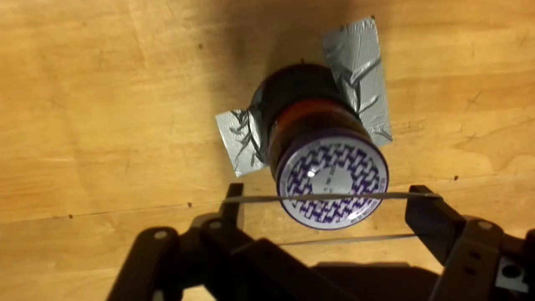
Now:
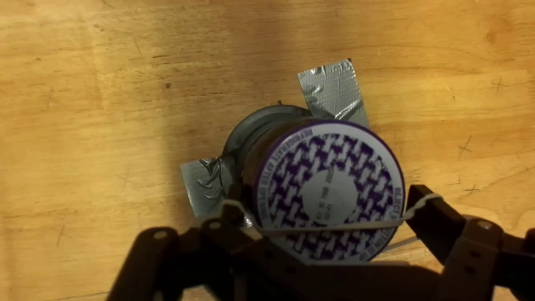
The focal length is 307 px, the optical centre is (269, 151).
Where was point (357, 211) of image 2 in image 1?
[351, 193]
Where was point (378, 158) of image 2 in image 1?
[370, 159]
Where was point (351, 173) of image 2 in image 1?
[348, 168]
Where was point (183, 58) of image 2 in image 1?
[213, 18]
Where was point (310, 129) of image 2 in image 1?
[318, 141]
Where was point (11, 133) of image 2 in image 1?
[75, 89]
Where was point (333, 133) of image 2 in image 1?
[336, 143]
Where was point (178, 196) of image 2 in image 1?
[215, 139]
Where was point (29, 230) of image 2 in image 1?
[104, 163]
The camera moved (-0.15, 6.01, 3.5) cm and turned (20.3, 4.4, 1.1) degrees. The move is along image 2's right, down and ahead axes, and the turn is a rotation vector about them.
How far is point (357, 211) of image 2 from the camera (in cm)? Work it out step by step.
Match in image 1: (351, 193)
Lens distortion: small
With the camera's turn undone = (351, 193) rotated by (-20.3, -4.4, -1.1) degrees = (336, 311)
Disparity in y = 311 − 211 = 100 px
Pixels from centre = 311 − 151 = 160 px
Depth = (focal length × move down − pixels from centre × move ahead) / disparity = (307 × 6.01 − 160 × 3.5) / 100 = (1845.07 − 560) / 100 = 1285.07 / 100 = 12.9 cm
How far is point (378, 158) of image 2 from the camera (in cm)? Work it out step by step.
Match in image 1: (370, 159)
Lens distortion: small
With the camera's turn undone = (370, 159) rotated by (-20.3, -4.4, -1.1) degrees = (352, 270)
Disparity in y = 270 − 158 = 112 px
Pixels from centre = 270 − 151 = 119 px
Depth = (focal length × move down − pixels from centre × move ahead) / disparity = (307 × 6.01 − 119 × 3.5) / 112 = (1845.07 − 416.5) / 112 = 1428.57 / 112 = 12.8 cm
